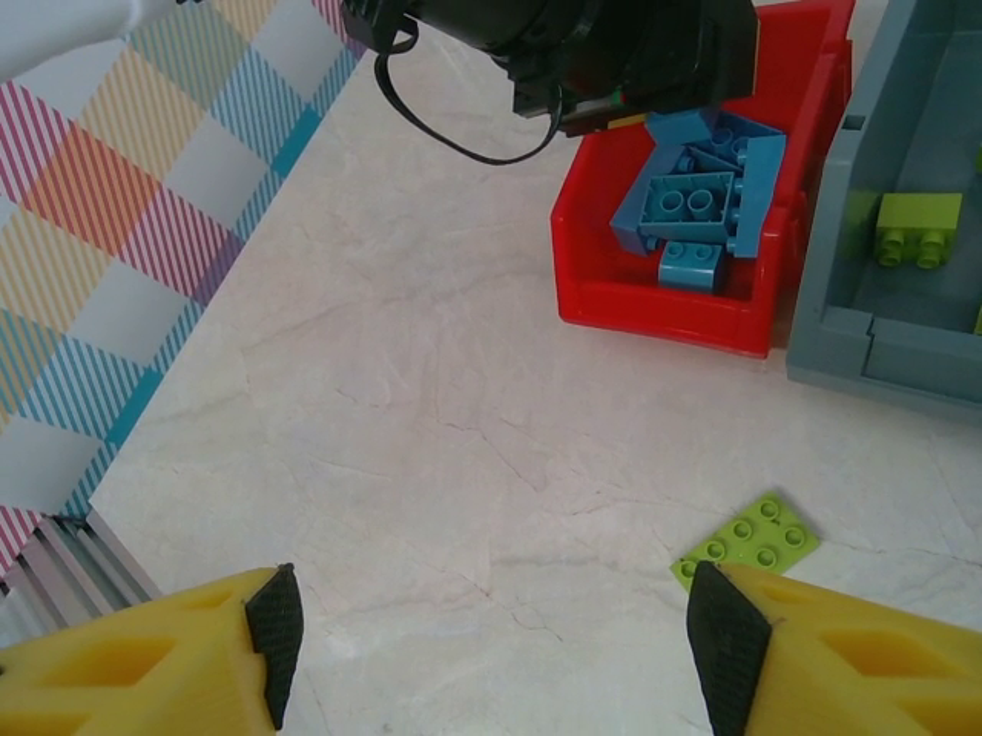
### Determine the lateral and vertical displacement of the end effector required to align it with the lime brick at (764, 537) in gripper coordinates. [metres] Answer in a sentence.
The sideways and vertical offset from the gripper's axis to the lime brick at (764, 537) is 0.132 meters to the right and 0.126 meters down.

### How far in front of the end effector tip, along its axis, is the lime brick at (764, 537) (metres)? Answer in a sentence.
Counting only the direction the gripper points, the lime brick at (764, 537) is ahead of the jaw tips by 0.155 meters.

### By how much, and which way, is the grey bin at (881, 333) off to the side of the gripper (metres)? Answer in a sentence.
The lateral offset of the grey bin at (881, 333) from the gripper fingertips is 0.163 meters to the right.

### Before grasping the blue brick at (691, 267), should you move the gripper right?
Yes.

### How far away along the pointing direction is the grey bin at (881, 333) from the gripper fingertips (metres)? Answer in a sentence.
In the pointing direction, the distance still to close between the jaws and the grey bin at (881, 333) is 0.162 meters.

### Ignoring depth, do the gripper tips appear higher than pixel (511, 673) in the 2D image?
Yes.

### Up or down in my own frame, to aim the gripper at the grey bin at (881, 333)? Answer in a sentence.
To aim directly at the grey bin at (881, 333), the end effector must shift, in its own frame, down.

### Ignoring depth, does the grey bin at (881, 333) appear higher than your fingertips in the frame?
Yes.

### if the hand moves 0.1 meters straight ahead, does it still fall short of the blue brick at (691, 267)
Yes.

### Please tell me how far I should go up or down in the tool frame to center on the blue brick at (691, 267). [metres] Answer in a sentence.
In the tool frame, the vertical correction needed to align with the blue brick at (691, 267) is 0.024 meters down.

